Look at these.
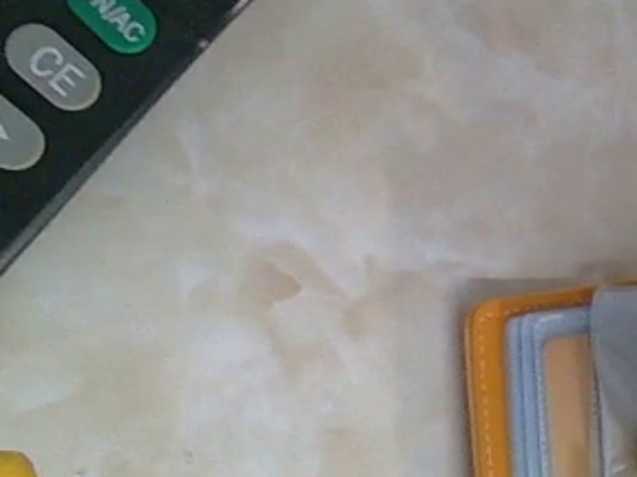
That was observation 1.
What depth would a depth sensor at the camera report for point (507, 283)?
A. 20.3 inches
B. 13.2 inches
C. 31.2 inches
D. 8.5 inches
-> D
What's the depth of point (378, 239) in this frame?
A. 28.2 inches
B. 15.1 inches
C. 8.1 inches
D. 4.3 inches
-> C
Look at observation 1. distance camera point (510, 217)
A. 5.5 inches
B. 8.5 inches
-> B
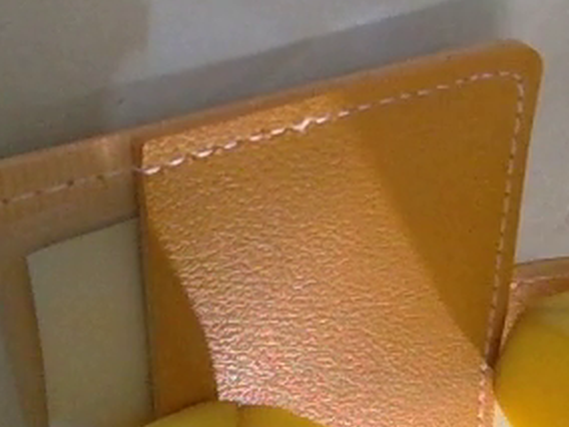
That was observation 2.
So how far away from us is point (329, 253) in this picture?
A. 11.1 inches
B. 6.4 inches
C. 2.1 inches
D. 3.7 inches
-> D
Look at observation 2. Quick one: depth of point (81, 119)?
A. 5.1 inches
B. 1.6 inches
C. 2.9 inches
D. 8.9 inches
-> C
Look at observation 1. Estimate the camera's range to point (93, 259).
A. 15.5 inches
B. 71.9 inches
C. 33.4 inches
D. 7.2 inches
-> D
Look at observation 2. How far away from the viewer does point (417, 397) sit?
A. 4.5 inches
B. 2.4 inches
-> A
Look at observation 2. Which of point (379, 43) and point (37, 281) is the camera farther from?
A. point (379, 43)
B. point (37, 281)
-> A
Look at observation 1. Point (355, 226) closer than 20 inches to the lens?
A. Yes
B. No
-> A
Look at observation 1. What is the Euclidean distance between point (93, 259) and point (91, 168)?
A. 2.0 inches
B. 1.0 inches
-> B
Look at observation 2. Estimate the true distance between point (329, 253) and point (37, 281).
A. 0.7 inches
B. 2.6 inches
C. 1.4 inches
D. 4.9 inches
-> C
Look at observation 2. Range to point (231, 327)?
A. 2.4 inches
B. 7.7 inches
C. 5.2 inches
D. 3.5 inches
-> D
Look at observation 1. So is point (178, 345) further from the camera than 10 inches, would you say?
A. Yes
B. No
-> B
